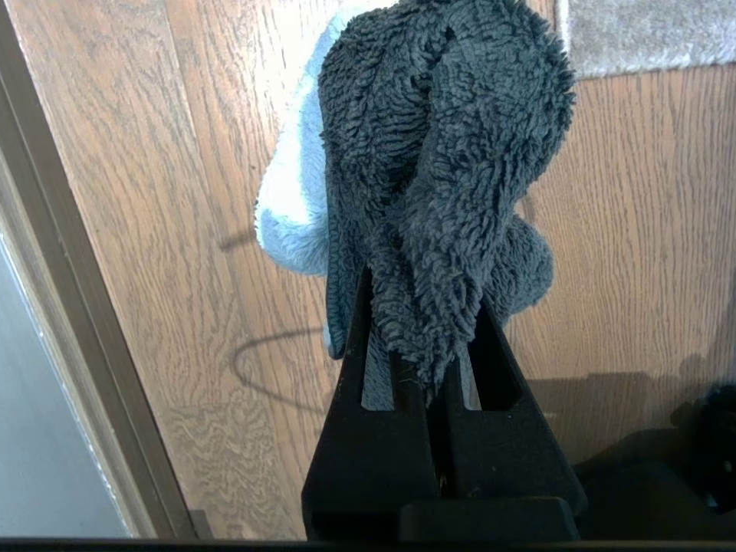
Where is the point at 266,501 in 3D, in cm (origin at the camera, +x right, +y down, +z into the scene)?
(-12.5, 27.7, 60.5)

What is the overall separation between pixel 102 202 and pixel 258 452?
32.0 cm

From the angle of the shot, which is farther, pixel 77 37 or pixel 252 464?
pixel 252 464

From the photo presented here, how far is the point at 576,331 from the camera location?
1.599ft

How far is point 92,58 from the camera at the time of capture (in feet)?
1.354

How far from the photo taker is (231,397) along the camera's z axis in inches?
21.37

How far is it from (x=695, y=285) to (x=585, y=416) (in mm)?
174

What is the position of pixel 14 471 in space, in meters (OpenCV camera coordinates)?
(-0.300, 0.165, 0.414)

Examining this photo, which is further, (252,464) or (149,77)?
(252,464)

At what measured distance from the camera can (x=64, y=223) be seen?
0.451 m

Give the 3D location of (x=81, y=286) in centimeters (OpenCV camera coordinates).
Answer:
(-27.1, 1.0, 46.7)

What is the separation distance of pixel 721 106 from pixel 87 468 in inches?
26.25

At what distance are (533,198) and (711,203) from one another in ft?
0.513

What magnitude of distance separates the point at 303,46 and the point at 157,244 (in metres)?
0.229

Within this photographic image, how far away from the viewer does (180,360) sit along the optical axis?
0.528m

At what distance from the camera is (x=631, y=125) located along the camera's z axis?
0.409m

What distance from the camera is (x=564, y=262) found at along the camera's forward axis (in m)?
0.460

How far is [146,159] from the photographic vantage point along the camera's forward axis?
444 millimetres

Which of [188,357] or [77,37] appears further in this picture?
[188,357]

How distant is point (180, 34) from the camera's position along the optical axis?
40.0 cm

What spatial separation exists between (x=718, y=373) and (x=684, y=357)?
44 millimetres
